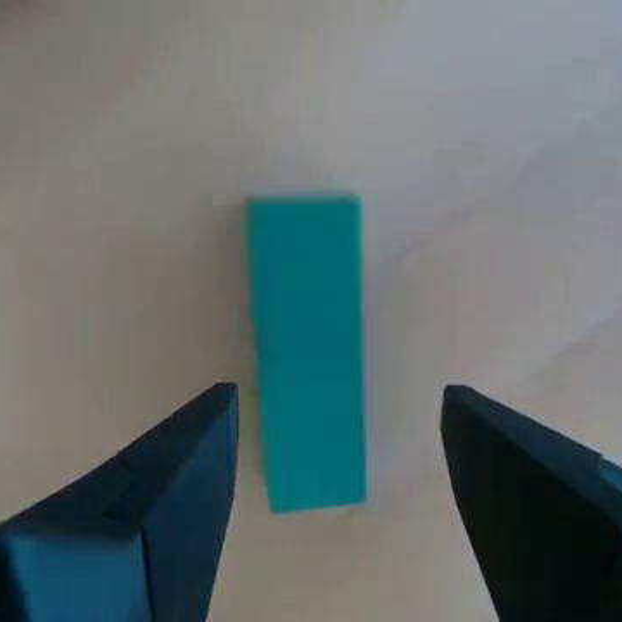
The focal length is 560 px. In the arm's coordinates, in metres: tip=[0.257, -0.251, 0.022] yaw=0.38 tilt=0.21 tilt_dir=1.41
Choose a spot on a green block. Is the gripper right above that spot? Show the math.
Green block: at (308, 351)
Going straight down, the gripper lands at: (325, 363)
Offset right in the picture ≈ -0.004 m
Offset up in the picture ≈ 0.003 m
Picture right, in the arm's axes = (cos(yaw), sin(yaw)) = (cos(0.38), sin(0.38)) = (0.929, 0.371)
Picture up, in the arm's axes = (-sin(yaw), cos(yaw)) = (-0.371, 0.929)
Move = offset right * picture right + offset up * picture up = -0.004 * (0.929, 0.371) + 0.003 * (-0.371, 0.929) = (-0.005, 0.001) m
New position = tip + move = (0.257, -0.251) + (-0.005, 0.001) = (0.252, -0.250) m
Distance to move = sqrt((-0.005)^2 + 0.001^2) = 0.005 m
Lined up (within 0.02 m)? 0.005 < 0.02, so yes
